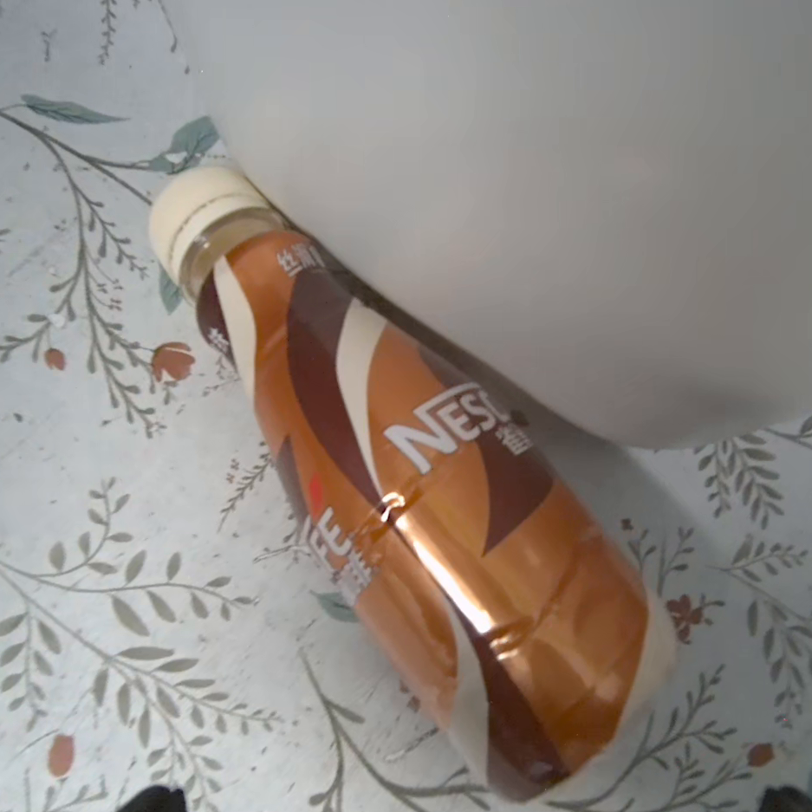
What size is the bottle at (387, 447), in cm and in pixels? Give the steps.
Actual span ~ 17.1 cm
Endpoints: (184, 172), (607, 743)
Span in the image = sqrt((607 - 184)**2 + (743 - 172)**2) = 711 px
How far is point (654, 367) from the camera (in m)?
0.127
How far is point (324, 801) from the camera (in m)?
0.160
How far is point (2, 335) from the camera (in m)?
0.163
